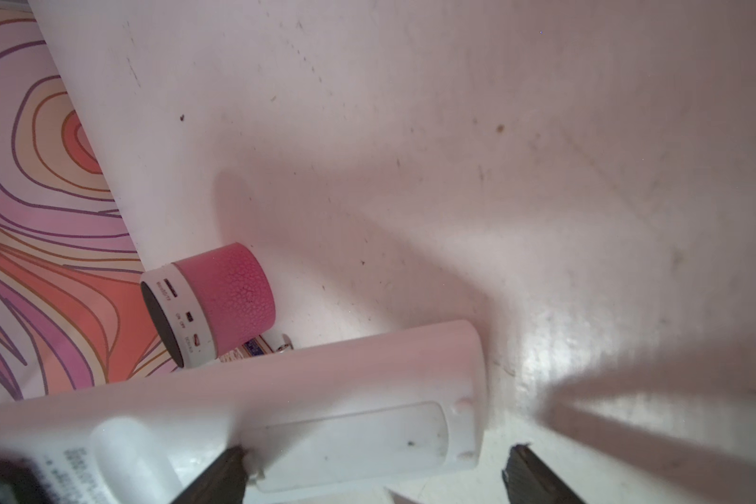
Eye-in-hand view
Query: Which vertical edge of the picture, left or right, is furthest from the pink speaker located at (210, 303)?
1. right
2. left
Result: 1
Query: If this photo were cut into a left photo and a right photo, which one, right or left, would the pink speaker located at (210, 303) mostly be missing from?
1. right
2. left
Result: 1
